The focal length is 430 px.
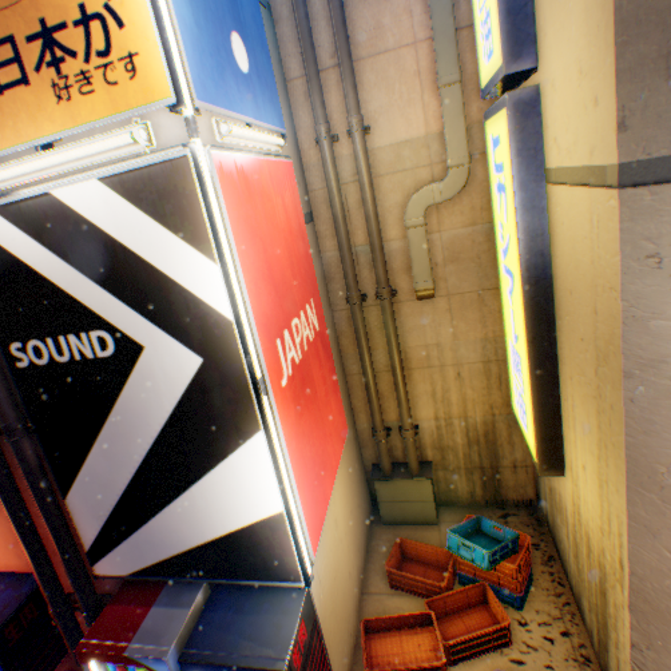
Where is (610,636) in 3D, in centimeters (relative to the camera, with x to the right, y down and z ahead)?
(285, 313, 485)

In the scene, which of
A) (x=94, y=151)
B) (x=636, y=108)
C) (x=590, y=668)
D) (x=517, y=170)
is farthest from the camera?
(x=590, y=668)

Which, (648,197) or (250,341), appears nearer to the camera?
(648,197)

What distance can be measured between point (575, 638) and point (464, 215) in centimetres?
582

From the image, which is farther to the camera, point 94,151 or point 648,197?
point 94,151

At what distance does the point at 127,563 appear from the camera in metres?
4.96

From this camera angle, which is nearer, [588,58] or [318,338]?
[588,58]

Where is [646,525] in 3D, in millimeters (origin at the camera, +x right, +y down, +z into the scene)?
(2504, 1529, 3726)

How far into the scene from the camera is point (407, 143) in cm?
630

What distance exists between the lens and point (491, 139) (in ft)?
17.9

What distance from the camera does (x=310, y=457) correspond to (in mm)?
5114

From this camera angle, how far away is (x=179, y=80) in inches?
120

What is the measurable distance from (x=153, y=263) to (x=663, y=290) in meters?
3.83

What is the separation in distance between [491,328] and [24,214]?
639 centimetres

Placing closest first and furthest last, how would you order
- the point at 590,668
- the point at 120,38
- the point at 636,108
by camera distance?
the point at 636,108 → the point at 120,38 → the point at 590,668

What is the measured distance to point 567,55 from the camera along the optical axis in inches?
135

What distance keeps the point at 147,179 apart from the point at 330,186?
349cm

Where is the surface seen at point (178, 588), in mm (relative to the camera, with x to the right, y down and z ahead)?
(-1822, 2903, 5002)

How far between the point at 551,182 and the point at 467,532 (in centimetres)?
513

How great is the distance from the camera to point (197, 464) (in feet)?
14.0

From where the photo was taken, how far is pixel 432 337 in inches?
287

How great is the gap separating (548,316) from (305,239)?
127 inches

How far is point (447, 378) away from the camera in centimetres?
751
